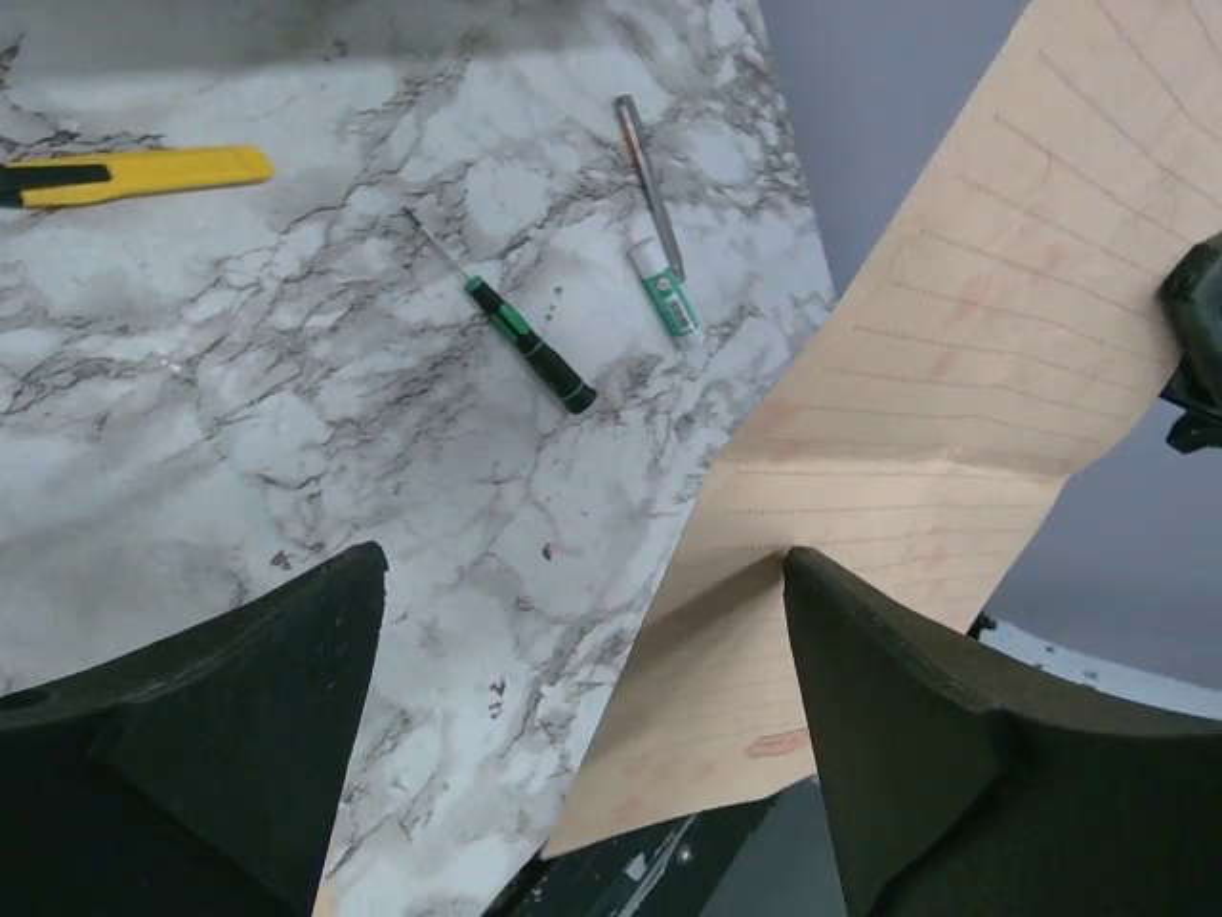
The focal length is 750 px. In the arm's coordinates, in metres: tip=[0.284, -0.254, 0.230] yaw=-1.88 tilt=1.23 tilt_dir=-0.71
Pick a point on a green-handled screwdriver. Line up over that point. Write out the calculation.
Green-handled screwdriver: pixel (545, 362)
Spot straight below the gripper: (583, 562)
Gap right in the picture ≈ 0.166 m (measured in the arm's xy plane; from this camera angle, the point appears left of the landing spot)
Gap up in the picture ≈ 0.125 m
Picture right, in the arm's axes = (cos(yaw), sin(yaw)) = (cos(-1.88), sin(-1.88)) = (-0.304, -0.953)
Picture up, in the arm's axes = (-sin(yaw), cos(yaw)) = (0.953, -0.304)
Move = gap right × picture right + gap up × picture up = 0.166 × (-0.304, -0.953) + 0.125 × (0.953, -0.304) = (0.069, -0.196) m
New position = tip + move = (0.284, -0.254) + (0.069, -0.196) = (0.353, -0.450) m
Distance to move = √(0.069² + (-0.196)²) = 0.208 m
Lined up to begin with (within 0.02 m)? 0.208 ≥ 0.02, so no
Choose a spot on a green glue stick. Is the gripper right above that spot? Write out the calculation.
Green glue stick: pixel (646, 256)
Spot straight below the gripper: (583, 562)
Gap right in the picture ≈ 0.264 m
Gap up in the picture ≈ 0.226 m
Picture right, in the arm's axes = (cos(yaw), sin(yaw)) = (cos(-1.88), sin(-1.88)) = (-0.304, -0.953)
Picture up, in the arm's axes = (-sin(yaw), cos(yaw)) = (0.953, -0.304)
Move = gap right × picture right + gap up × picture up = 0.264 × (-0.304, -0.953) + 0.226 × (0.953, -0.304) = (0.135, -0.320) m
New position = tip + move = (0.284, -0.254) + (0.135, -0.320) = (0.419, -0.574) m
Distance to move = √(0.135² + (-0.320)²) = 0.347 m
Lined up (within 0.02 m)? 0.347 ≥ 0.02, so no
